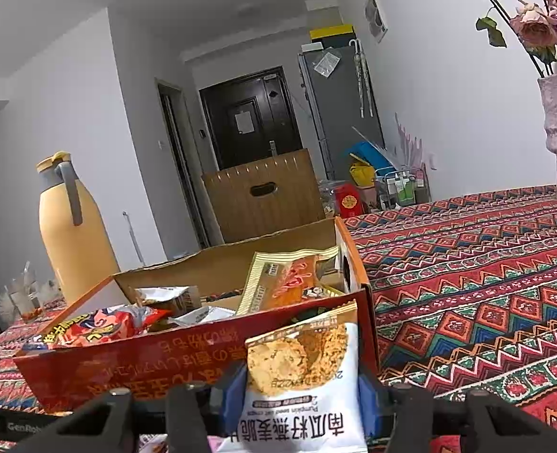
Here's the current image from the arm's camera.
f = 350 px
Operator: Depth estimate for the point at (108, 115), please.
Robot: Estimated at 268 cm.
Operator: What depth would a depth sensor at the camera report for the point at (283, 428)?
Robot: The depth is 11 cm.
Operator: closest to cam between the point at (16, 145) and the point at (189, 196)?
Robot: Going with the point at (16, 145).
Operator: Is the separation between the point at (277, 24) and the camera under 600 cm? (yes/no)
Robot: Yes.
Operator: Depth of the point at (98, 122) from the viewer?
Robot: 269 cm.
Operator: the depth at the point at (455, 374)?
Robot: The camera is 20 cm from the point at (455, 374).
Operator: Taking depth into account, what's the distance between the point at (455, 374) and the point at (283, 428)?
Robot: Somewhere around 15 cm.
